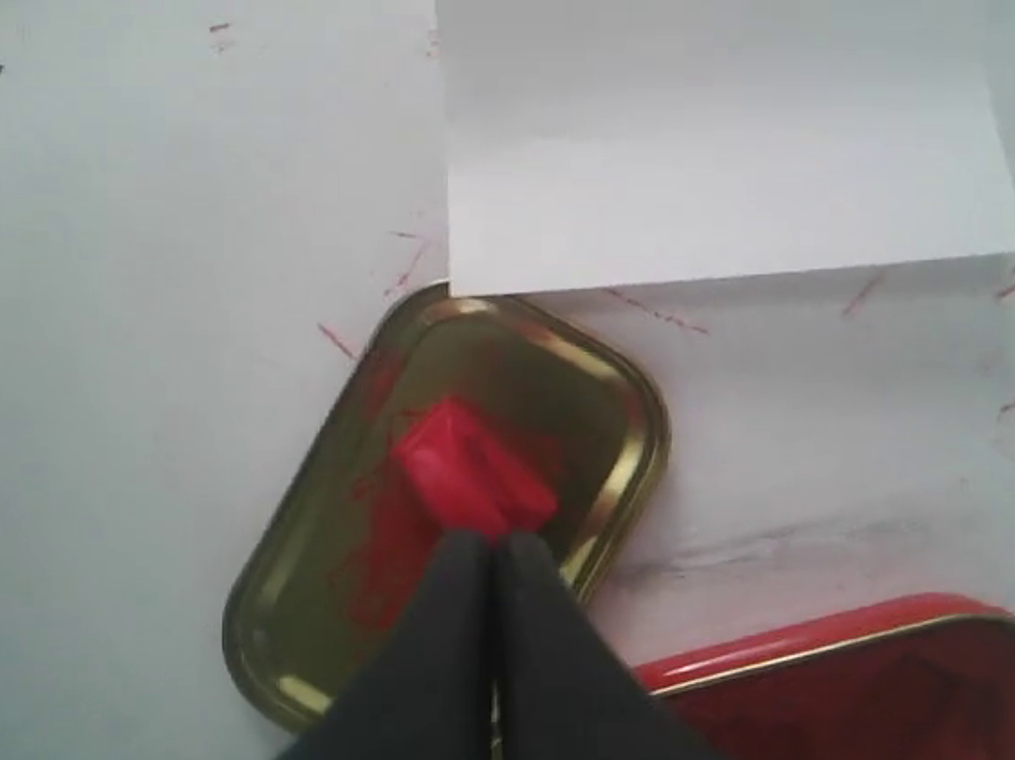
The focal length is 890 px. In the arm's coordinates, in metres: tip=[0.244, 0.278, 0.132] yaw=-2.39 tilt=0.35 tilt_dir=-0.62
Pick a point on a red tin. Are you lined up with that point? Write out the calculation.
Red tin: pixel (902, 717)
Where the gripper would land: (508, 512)
Offset right in the picture ≈ 0.102 m
Offset up in the picture ≈ -0.049 m
Picture right, in the arm's axes = (cos(yaw), sin(yaw)) = (cos(-2.39), sin(-2.39)) = (-0.731, -0.683)
Picture up, in the arm's axes = (-sin(yaw), cos(yaw)) = (0.683, -0.731)
Move = offset right × picture right + offset up × picture up = 0.102 × (-0.731, -0.683) + (-0.049) × (0.683, -0.731) = (-0.108, -0.034) m
New position = tip + move = (0.244, 0.278) + (-0.108, -0.034) = (0.136, 0.244) m
Length of the move = √((-0.108)² + (-0.034)²) = 0.113 m
Lined up (within 0.02 m)? 0.113 ≥ 0.02, so no
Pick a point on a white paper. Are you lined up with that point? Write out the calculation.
White paper: pixel (640, 139)
Where the gripper would land: (508, 512)
Offset right in the picture ≈ 0.033 m
Offset up in the picture ≈ 0.102 m
Picture right, in the arm's axes = (cos(yaw), sin(yaw)) = (cos(-2.39), sin(-2.39)) = (-0.731, -0.683)
Picture up, in the arm's axes = (-sin(yaw), cos(yaw)) = (0.683, -0.731)
Move = offset right × picture right + offset up × picture up = 0.033 × (-0.731, -0.683) + 0.102 × (0.683, -0.731) = (0.046, -0.097) m
New position = tip + move = (0.244, 0.278) + (0.046, -0.097) = (0.290, 0.181) m
Length of the move = √(0.046² + (-0.097)²) = 0.107 m
Lined up (within 0.02 m)? 0.107 ≥ 0.02, so no
